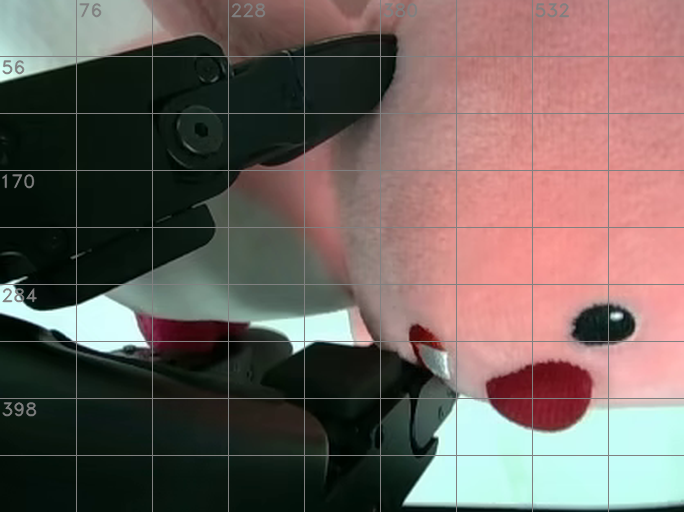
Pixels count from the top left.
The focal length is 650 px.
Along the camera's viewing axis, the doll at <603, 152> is 4.3 inches out.
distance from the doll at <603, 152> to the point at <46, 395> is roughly 3.7 inches
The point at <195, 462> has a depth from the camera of 2.9 inches.
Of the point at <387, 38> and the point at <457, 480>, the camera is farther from the point at <457, 480>.
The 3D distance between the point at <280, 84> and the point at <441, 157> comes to 1.4 inches.
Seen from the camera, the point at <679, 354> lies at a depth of 4.7 inches.
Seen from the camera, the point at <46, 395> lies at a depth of 2.4 inches.
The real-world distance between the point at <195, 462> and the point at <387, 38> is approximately 3.3 inches.
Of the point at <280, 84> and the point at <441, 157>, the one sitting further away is the point at <441, 157>.
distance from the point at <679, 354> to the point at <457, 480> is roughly 9.9 inches
